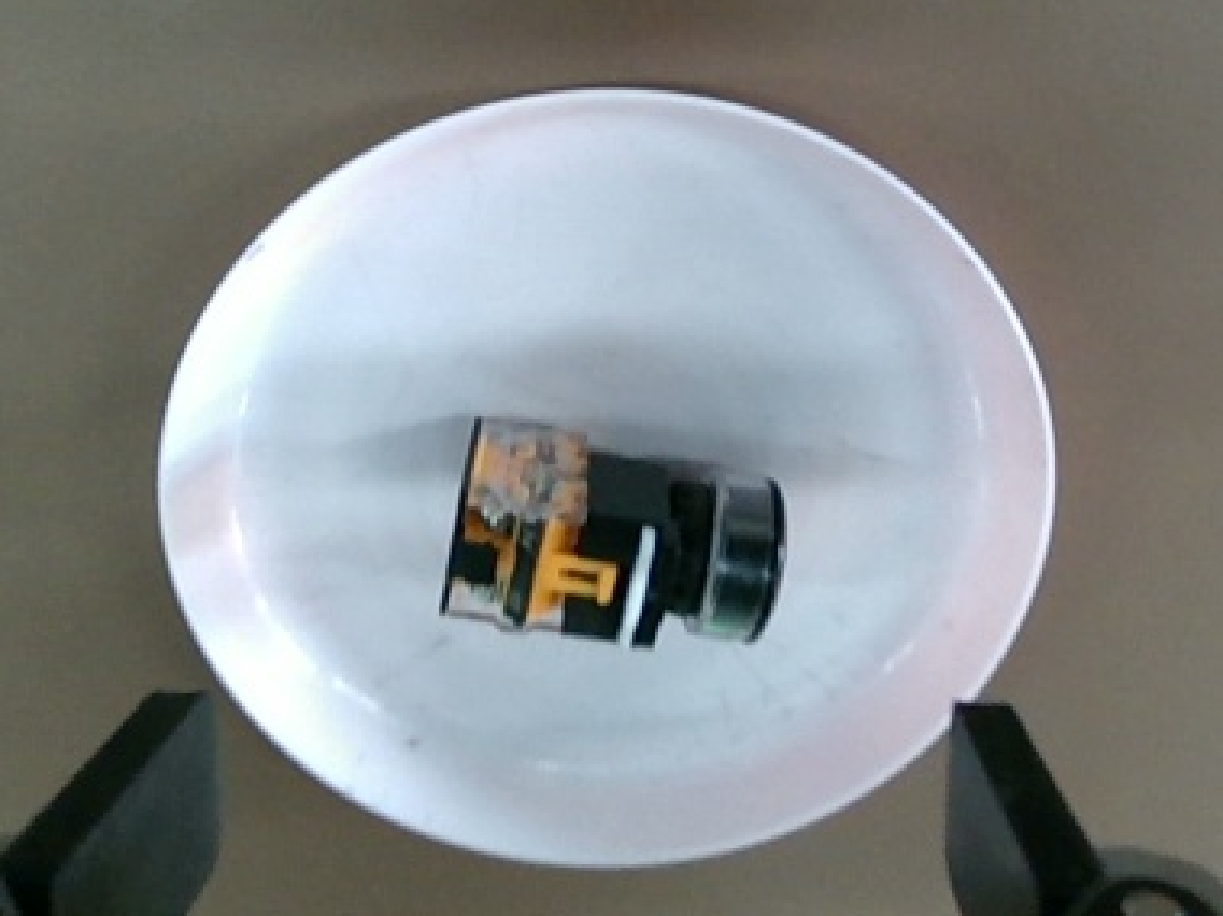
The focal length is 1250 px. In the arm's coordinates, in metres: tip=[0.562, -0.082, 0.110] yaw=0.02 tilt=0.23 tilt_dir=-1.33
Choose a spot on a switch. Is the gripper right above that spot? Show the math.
Switch: at (605, 540)
Where the gripper would land: (592, 383)
Offset right in the image ≈ 0.002 m
Offset up in the image ≈ -0.019 m
Image right, in the arm's axes = (cos(yaw), sin(yaw)) = (cos(0.02), sin(0.02)) = (1.000, 0.020)
Image up, in the arm's axes = (-sin(yaw), cos(yaw)) = (-0.020, 1.000)
Move = offset right * image right + offset up * image up = 0.002 * (1.000, 0.020) + (-0.019) * (-0.020, 1.000) = (0.002, -0.019) m
Target = tip + move = (0.562, -0.082) + (0.002, -0.019) = (0.564, -0.101) m
Length of the move = sqrt(0.002^2 + (-0.019)^2) = 0.019 m
Lined up (within 0.02 m)? 0.019 < 0.02, so yes
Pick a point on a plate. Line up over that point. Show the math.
Plate: at (605, 224)
Where the gripper would land: (592, 383)
Offset right in the image ≈ 0.004 m
Offset up in the image ≈ 0.036 m
Image right, in the arm's axes = (cos(yaw), sin(yaw)) = (cos(0.02), sin(0.02)) = (1.000, 0.020)
Image up, in the arm's axes = (-sin(yaw), cos(yaw)) = (-0.020, 1.000)
Move = offset right * image right + offset up * image up = 0.004 * (1.000, 0.020) + 0.036 * (-0.020, 1.000) = (0.003, 0.036) m
Target = tip + move = (0.562, -0.082) + (0.003, 0.036) = (0.565, -0.046) m
Length of the move = sqrt(0.003^2 + 0.036^2) = 0.036 m
Lined up to begin with (within 0.02 m)? 0.036 >= 0.02, so no
